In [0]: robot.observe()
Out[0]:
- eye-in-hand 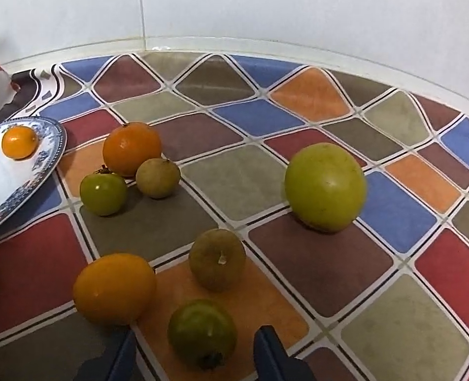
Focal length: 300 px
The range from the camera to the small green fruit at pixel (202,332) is 103 mm.
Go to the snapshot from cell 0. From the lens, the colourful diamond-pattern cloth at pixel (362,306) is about 143 mm away.
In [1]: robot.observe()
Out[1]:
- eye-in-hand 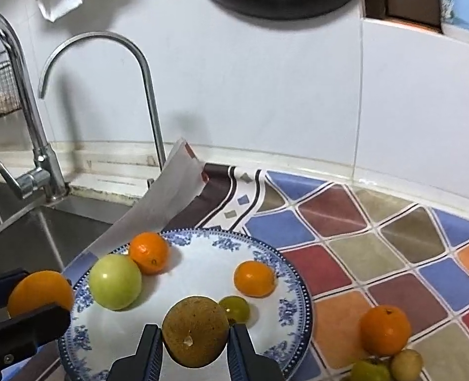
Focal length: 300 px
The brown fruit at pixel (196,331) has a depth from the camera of 101 mm.
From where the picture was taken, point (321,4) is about 282 mm away.
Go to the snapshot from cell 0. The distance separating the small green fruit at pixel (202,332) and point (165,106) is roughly 258 mm.
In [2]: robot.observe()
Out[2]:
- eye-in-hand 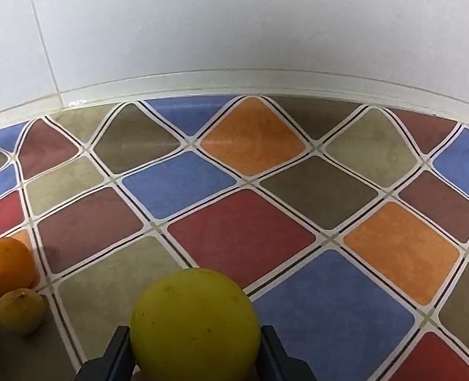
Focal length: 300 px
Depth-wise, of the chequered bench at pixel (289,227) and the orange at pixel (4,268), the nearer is the orange.
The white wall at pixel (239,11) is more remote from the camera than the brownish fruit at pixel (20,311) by 121 mm.
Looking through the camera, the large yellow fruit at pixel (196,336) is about 87 mm away.
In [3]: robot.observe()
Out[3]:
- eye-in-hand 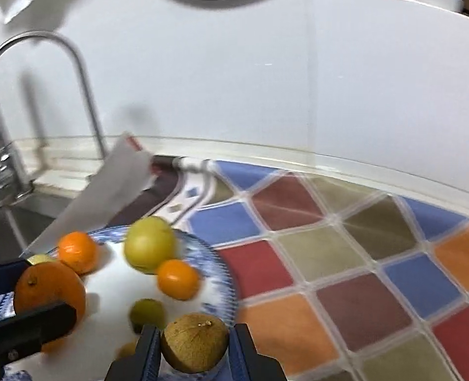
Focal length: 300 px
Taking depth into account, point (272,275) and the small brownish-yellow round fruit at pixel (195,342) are 160 mm apart.
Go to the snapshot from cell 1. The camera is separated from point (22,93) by 410 mm.
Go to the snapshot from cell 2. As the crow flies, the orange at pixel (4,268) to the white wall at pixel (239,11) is 265 mm.
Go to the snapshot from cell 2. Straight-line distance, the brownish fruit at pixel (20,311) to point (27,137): 234 mm.
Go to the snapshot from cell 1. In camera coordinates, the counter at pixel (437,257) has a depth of 301 mm.
